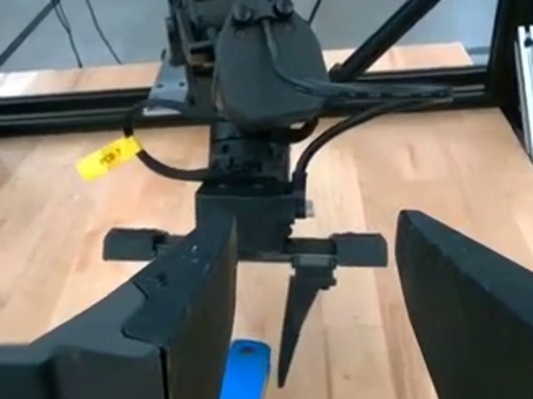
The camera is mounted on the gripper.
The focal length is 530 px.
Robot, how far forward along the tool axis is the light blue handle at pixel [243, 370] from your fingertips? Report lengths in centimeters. 17.8 centimeters
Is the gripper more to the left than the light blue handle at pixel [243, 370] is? no
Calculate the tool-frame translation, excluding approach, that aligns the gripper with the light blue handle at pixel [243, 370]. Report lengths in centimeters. left 2.7 centimeters and down 19.8 centimeters
